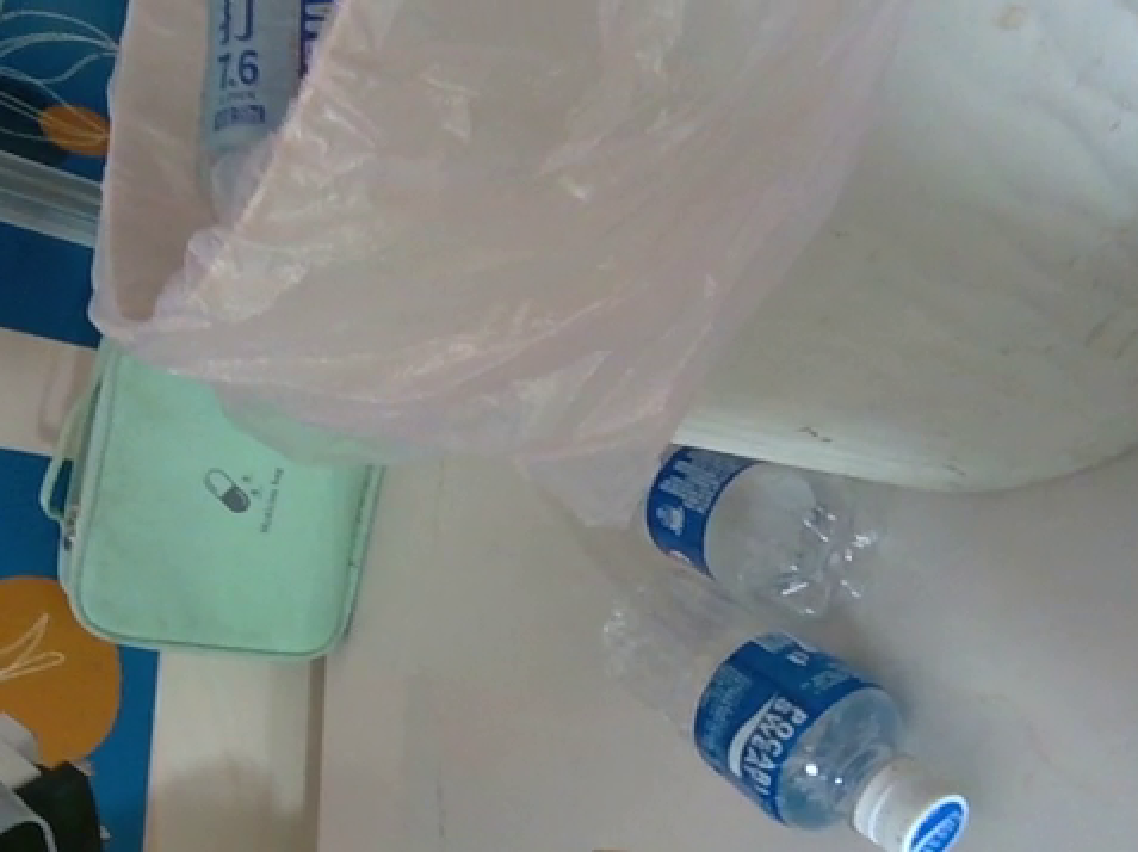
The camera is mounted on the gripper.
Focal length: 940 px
**In a Cartesian frame with y pointing up over the image, would subtracting the y of the mint-green pouch at [201, 540] from the y of the bottle at [781, 719] give a positive or negative number?**
Negative

**Turning the picture a quarter turn clockwise, is the bottle at [781, 719] then below or above the mint-green pouch at [201, 540]?**
Below

**Trimming the picture from its left side, which would disappear sooner: the mint-green pouch at [201, 540] or the white cap at [907, 810]?**
The mint-green pouch

**If you swept your eyes down from the top edge of the picture, which of the mint-green pouch at [201, 540] or the white cap at [907, 810] would you come to first?**
The mint-green pouch

**If you kept only the pixel columns with index below width / 2, would the bottle at [781, 719] still be visible?**
No

**Which would use up more space in a suitcase: the bottle at [781, 719] or the white cap at [907, 810]?**
The bottle

